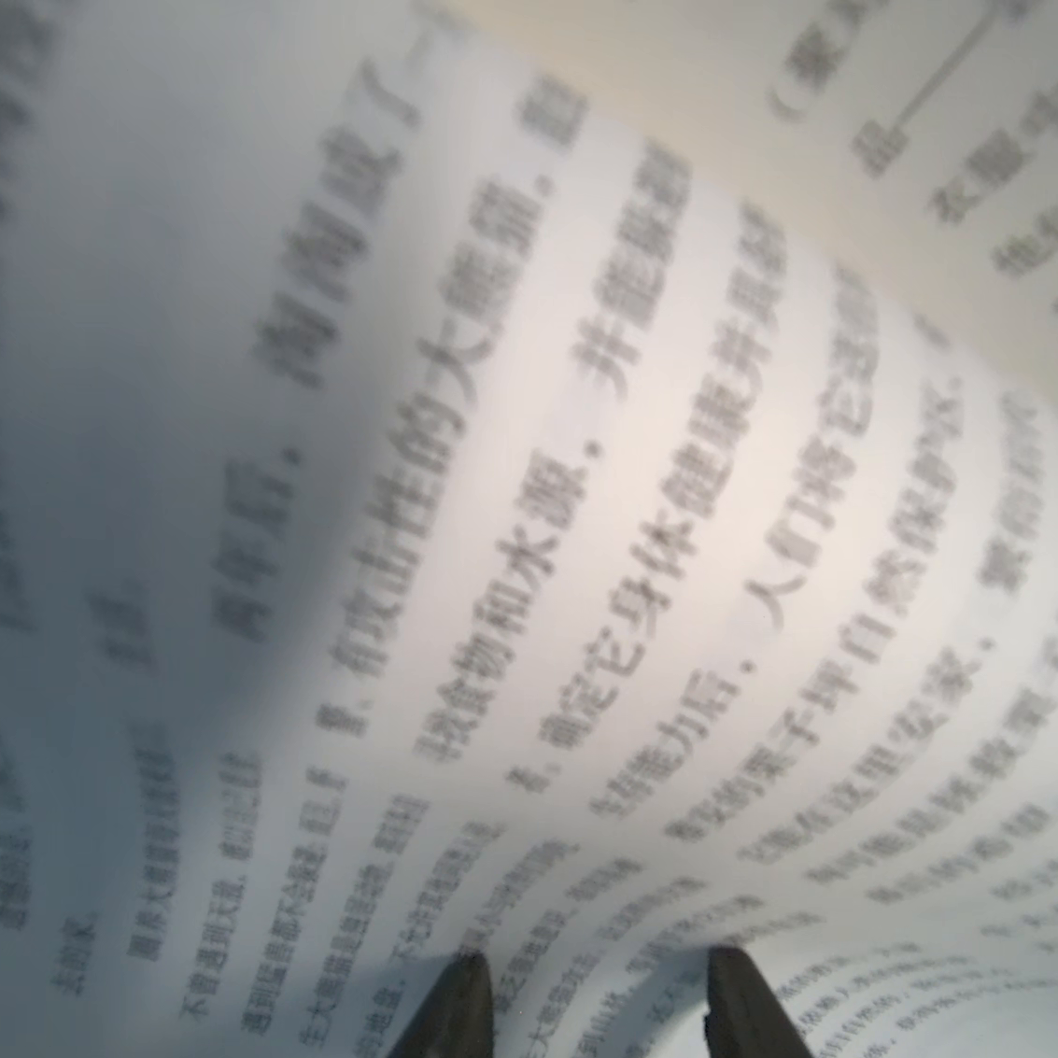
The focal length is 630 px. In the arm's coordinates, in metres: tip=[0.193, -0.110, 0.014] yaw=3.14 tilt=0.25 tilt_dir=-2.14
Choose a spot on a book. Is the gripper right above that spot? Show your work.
Book: pixel (579, 492)
Spot straight below the gripper: (606, 933)
Offset right in the picture ≈ -0.005 m
Offset up in the picture ≈ 0.066 m
Picture right, in the arm's axes = (cos(yaw), sin(yaw)) = (cos(3.14), sin(3.14)) = (-1.000, 0.002)
Picture up, in the arm's axes = (-sin(yaw), cos(yaw)) = (-0.002, -1.000)
Move = offset right * picture right + offset up * picture up = -0.005 * (-1.000, 0.002) + 0.066 * (-0.002, -1.000) = (0.005, -0.066) m
New position = tip + move = (0.193, -0.110) + (0.005, -0.066) = (0.198, -0.176) m
Distance to move = sqrt(0.005^2 + (-0.066)^2) = 0.066 m
Lined up (within 0.02 m)? 0.066 >= 0.02, so no
